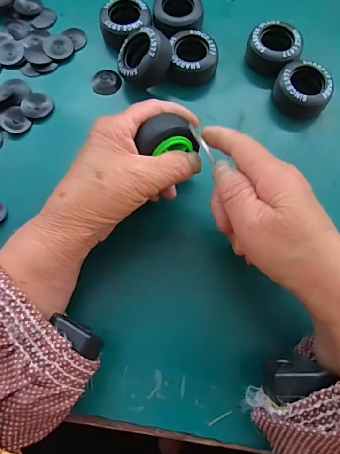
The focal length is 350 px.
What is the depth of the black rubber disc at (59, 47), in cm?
34.3
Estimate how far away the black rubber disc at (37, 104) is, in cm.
32.3
